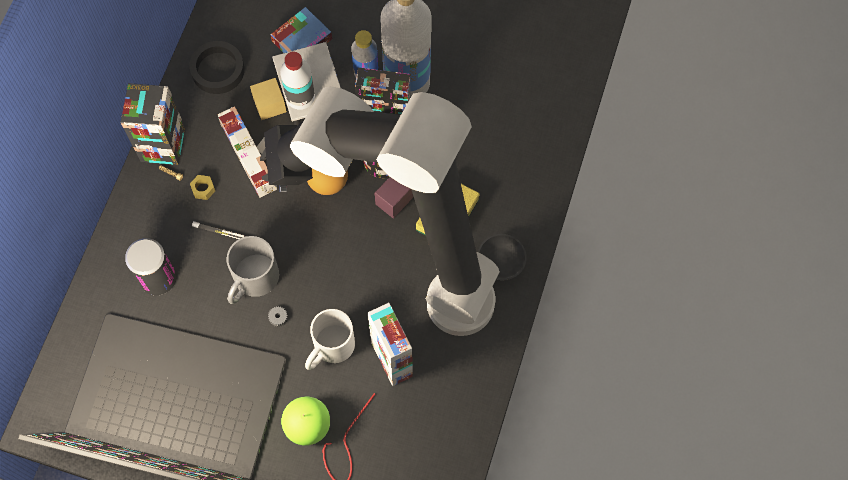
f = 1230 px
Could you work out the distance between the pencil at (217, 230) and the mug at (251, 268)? about 0.3 ft
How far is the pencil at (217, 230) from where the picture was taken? about 7.3 ft
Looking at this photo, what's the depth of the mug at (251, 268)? about 7.2 ft
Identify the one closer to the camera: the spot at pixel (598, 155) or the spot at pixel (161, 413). the spot at pixel (161, 413)
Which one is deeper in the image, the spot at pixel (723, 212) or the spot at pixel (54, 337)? the spot at pixel (723, 212)
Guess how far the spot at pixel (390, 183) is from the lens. about 7.2 ft
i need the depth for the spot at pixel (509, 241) about 7.3 ft
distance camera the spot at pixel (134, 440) about 6.8 ft
